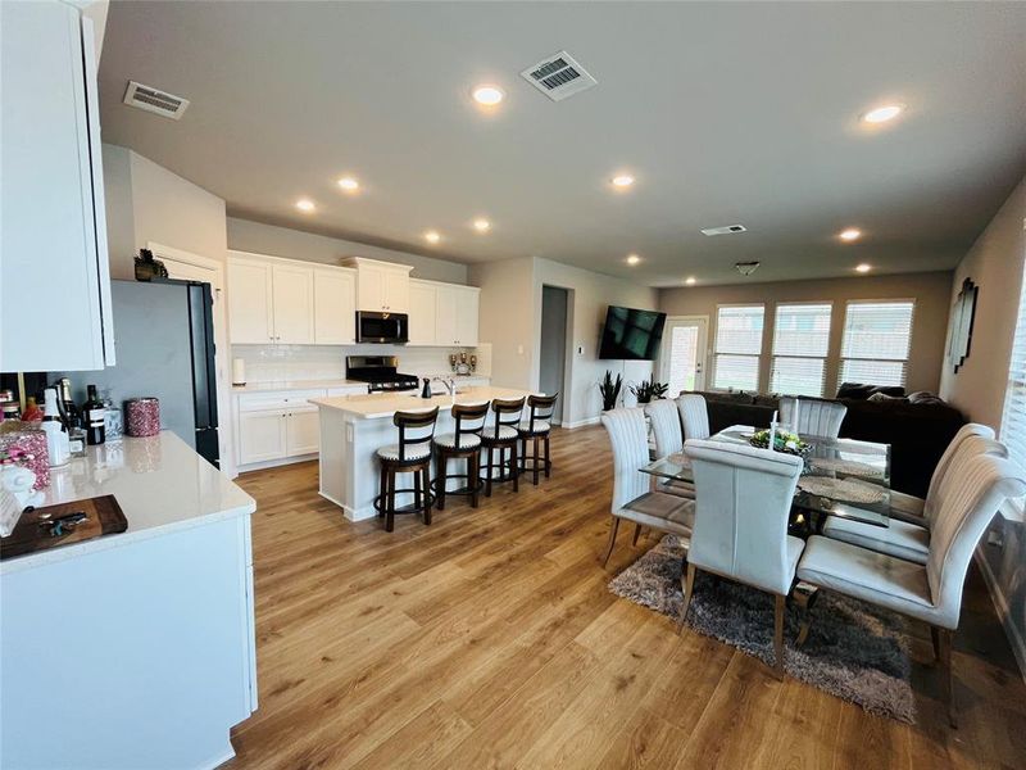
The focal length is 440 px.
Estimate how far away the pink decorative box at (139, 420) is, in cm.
233.2
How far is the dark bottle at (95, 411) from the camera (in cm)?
215.4
